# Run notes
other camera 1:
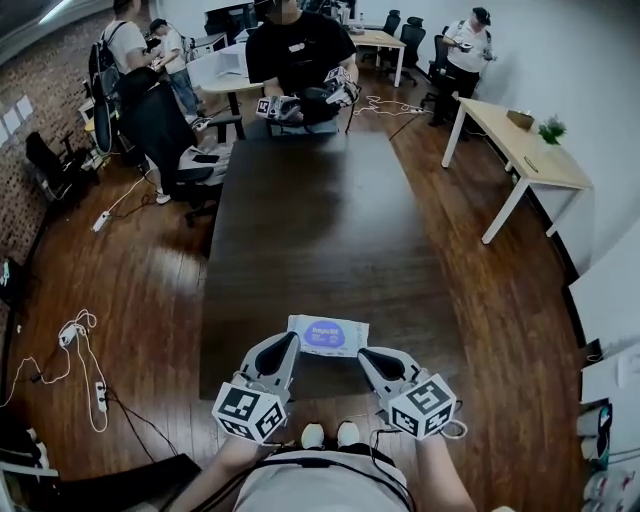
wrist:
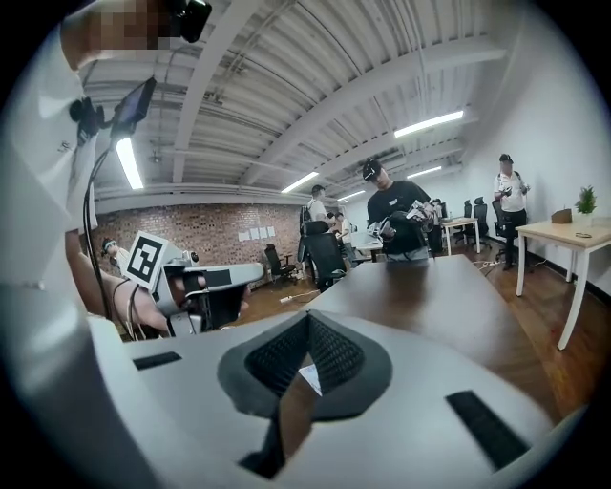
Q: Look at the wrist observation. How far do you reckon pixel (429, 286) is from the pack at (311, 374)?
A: ~2.0 feet
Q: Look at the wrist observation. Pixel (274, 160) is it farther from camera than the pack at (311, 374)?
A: yes
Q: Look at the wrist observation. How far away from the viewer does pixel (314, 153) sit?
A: ~10.2 feet
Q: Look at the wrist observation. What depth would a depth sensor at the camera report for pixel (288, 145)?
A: ~7.2 feet
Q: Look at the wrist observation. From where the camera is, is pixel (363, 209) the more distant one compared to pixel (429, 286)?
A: yes
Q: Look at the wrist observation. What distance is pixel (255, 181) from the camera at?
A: ~12.8 feet
